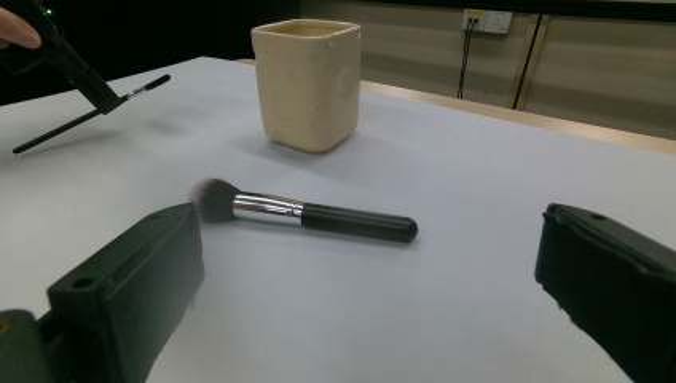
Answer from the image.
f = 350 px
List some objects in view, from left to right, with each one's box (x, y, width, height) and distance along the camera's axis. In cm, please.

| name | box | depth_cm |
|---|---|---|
| black makeup brush | [191, 179, 227, 64] | 25.6 |
| beige ceramic cup | [252, 19, 108, 134] | 29.2 |
| white power outlet | [461, 10, 25, 22] | 130.4 |
| white power outlet | [483, 11, 29, 23] | 126.8 |

